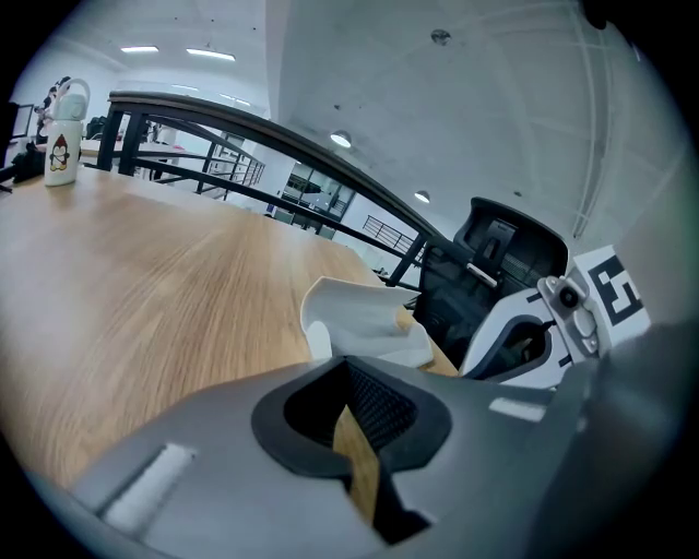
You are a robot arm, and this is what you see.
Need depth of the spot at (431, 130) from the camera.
around 2.77m
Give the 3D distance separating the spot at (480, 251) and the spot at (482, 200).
around 0.14m
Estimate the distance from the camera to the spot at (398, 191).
around 5.66m
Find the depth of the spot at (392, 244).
around 6.55m
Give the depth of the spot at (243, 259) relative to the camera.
around 0.21m
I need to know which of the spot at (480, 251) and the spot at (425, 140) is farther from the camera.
the spot at (425, 140)
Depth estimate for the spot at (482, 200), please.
around 0.33m
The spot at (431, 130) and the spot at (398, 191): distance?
around 2.89m
